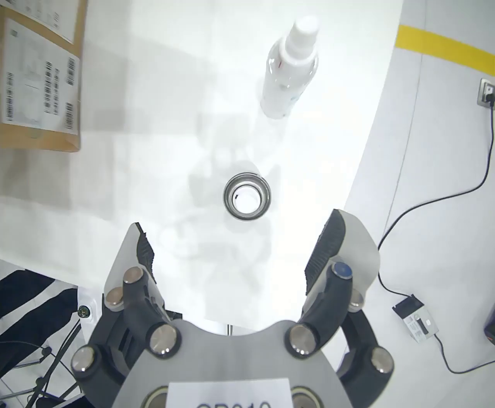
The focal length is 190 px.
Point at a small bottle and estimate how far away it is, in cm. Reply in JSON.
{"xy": [292, 57], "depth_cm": 11.9}
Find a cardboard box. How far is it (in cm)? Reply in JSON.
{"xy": [48, 111], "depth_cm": 20.7}
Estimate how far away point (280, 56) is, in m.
0.122
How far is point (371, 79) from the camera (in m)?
0.224
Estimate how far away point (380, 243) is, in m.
0.828
